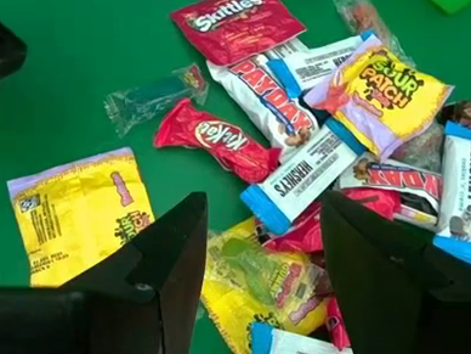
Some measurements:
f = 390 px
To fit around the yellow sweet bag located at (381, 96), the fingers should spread 72 millimetres.
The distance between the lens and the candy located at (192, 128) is 259 millimetres.
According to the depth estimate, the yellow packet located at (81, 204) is 243 millimetres from the camera.
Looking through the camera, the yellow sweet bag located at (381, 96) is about 268 millimetres away.
